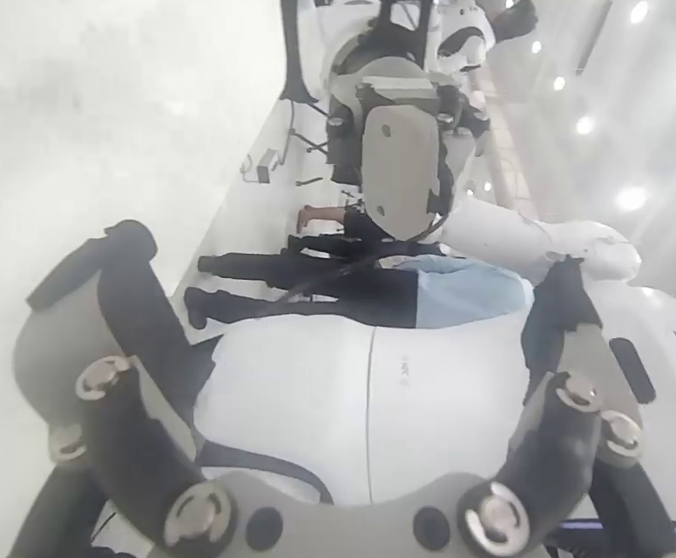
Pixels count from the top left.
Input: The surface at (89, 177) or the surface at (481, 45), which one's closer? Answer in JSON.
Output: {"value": "surface at (89, 177)"}
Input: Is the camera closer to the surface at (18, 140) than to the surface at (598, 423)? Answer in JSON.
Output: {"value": false}
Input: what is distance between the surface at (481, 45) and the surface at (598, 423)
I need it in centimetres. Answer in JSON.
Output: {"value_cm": 243}
